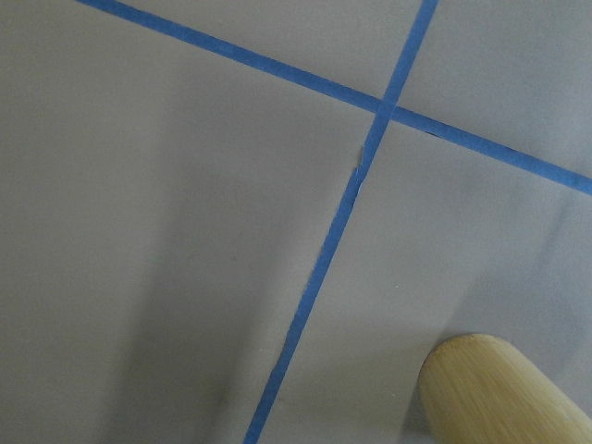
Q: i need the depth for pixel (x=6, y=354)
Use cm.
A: Depth: 33.4 centimeters.
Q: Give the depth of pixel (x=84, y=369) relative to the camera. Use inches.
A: Looks like 13.0 inches.
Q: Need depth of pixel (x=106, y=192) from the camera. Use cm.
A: Pixel (x=106, y=192) sits about 31.6 centimeters away.
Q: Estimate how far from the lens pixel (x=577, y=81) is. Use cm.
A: 28.4 centimeters from the camera.
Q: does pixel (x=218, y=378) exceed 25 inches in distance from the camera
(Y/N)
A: N
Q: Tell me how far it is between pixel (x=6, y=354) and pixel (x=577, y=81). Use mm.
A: About 462 millimeters.
